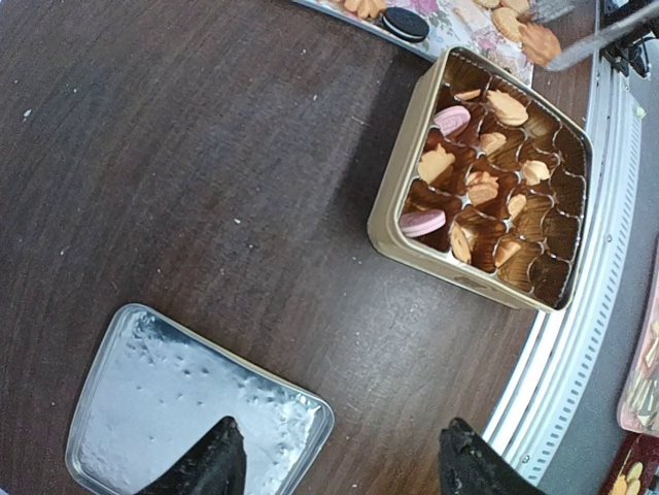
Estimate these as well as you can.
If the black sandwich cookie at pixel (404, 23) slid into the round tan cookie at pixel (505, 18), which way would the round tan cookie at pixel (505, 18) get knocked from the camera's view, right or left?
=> Right
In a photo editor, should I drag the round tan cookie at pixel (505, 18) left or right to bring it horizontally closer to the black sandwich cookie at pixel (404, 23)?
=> Left
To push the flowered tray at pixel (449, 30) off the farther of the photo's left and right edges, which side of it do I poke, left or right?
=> Right
